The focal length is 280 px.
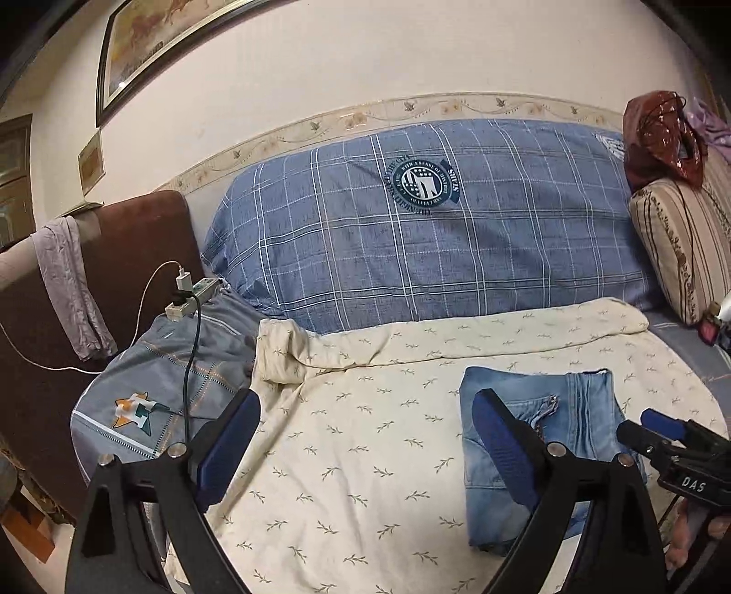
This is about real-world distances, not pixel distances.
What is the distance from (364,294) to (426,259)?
0.151m

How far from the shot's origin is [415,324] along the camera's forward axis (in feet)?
1.898

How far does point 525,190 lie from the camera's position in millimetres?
498

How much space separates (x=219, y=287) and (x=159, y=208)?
48.0 centimetres

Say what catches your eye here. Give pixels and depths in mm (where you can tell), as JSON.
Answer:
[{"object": "large blue plaid pillow", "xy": [434, 229], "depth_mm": 551}, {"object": "grey-blue pillow", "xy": [156, 389], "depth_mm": 362}, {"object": "brown headboard", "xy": [114, 256]}, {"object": "striped cushion", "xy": [685, 256]}]

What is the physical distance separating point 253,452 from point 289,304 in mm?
351

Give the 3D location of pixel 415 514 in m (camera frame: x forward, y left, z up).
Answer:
(0.245, -0.056, -0.219)

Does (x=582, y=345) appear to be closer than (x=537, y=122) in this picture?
Yes

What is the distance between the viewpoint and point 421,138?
1.796 ft

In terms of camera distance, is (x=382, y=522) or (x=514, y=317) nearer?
(x=382, y=522)

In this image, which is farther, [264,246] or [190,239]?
[190,239]

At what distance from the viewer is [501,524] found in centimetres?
19.0

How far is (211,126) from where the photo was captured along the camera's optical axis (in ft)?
2.504

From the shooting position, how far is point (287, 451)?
0.359m

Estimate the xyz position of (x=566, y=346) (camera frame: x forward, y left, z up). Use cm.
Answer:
(40.7, -36.3, -5.9)

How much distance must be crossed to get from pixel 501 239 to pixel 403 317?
27.0 cm

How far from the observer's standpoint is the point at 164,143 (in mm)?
793

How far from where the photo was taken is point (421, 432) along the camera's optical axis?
1.139 ft
